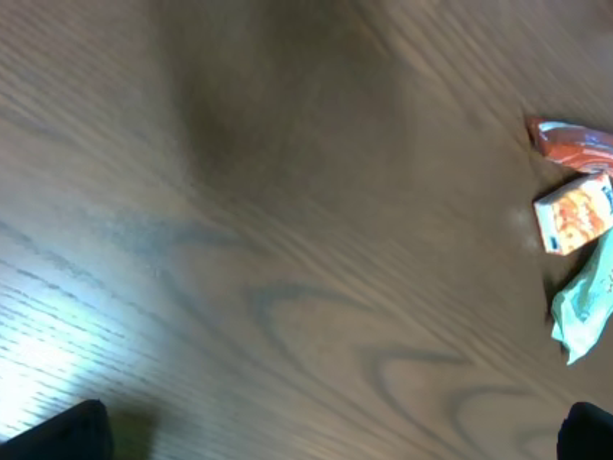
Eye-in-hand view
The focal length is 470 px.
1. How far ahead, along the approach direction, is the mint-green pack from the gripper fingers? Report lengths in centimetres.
32.1
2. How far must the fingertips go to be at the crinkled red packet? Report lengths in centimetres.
40.9
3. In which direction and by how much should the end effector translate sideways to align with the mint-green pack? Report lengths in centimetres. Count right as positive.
24.7
